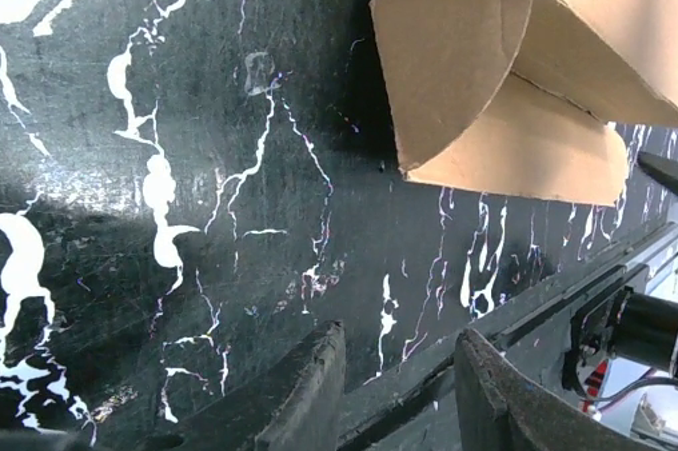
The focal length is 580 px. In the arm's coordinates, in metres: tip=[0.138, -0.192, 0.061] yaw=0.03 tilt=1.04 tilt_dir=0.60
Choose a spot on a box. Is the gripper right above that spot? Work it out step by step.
Box: pixel (547, 39)
Going straight down, the gripper lands at: (262, 289)
Offset right in the picture ≈ 0.092 m
Offset up in the picture ≈ 0.071 m
Picture right, in the arm's axes = (cos(yaw), sin(yaw)) = (cos(0.03), sin(0.03)) = (1.000, 0.030)
Picture up, in the arm's axes = (-sin(yaw), cos(yaw)) = (-0.030, 1.000)
Move = offset right × picture right + offset up × picture up = 0.092 × (1.000, 0.030) + 0.071 × (-0.030, 1.000) = (0.090, 0.074) m
New position = tip + move = (0.138, -0.192) + (0.090, 0.074) = (0.228, -0.118) m
Length of the move = √(0.090² + 0.074²) = 0.117 m
Lined up (within 0.02 m)? 0.117 ≥ 0.02, so no
